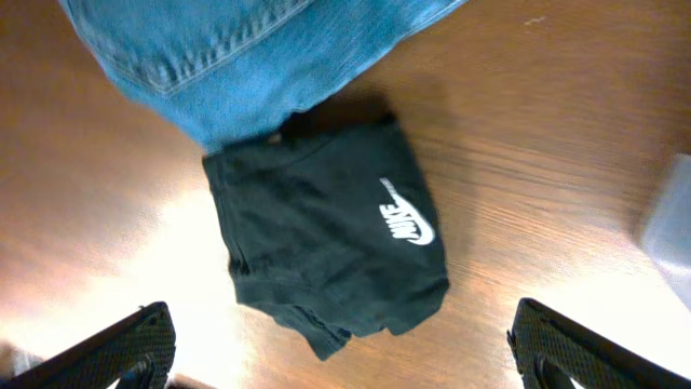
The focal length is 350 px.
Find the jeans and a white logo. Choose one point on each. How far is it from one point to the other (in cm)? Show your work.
Jeans: at (231, 64), depth ≈ 20.3 cm
White logo: at (408, 226), depth ≈ 22.1 cm
Gap in the image plane ≈ 14.3 cm
Depth gap = 22.1 - 20.3 = 1.8 cm
Distance = √(gap in the image plane² + depth gap²) = √(14.3² + 1.8²) = 14.4 cm
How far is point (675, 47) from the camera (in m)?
0.188
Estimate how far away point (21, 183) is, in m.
0.353
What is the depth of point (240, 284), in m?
0.251
